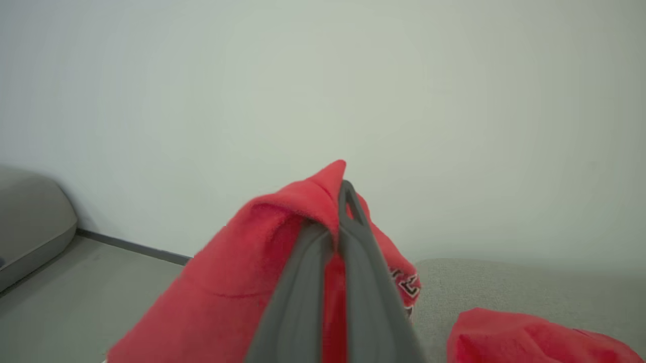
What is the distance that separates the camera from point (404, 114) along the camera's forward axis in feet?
1.391

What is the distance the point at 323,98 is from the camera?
18.32 inches

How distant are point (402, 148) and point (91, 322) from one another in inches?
37.90

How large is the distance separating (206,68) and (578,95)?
0.641 metres

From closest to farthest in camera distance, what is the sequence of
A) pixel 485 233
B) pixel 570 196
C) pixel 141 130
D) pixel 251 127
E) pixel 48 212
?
pixel 570 196 < pixel 485 233 < pixel 251 127 < pixel 141 130 < pixel 48 212

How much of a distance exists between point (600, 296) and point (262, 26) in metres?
0.649

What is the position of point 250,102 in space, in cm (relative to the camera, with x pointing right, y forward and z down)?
(-15.2, 52.7, -16.2)

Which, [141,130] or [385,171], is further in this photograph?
[141,130]

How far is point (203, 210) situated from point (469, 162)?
2.323 feet

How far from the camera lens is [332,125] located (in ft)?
1.584

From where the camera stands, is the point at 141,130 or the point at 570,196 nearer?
the point at 570,196

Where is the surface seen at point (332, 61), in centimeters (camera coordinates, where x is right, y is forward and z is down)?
(1.6, 42.9, -20.2)

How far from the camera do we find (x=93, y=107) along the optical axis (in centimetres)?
68.9

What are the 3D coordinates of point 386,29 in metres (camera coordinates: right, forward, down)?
(0.096, 0.378, -0.227)

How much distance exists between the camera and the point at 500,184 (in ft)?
1.363

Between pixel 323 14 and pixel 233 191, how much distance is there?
18.47 inches

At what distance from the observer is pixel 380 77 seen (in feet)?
1.354

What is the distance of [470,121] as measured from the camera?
39.1cm

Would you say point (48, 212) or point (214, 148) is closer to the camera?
point (214, 148)

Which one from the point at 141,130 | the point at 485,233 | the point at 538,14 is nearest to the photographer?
the point at 538,14

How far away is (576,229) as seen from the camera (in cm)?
40.0

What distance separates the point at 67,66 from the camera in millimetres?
645

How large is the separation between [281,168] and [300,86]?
7.44 inches
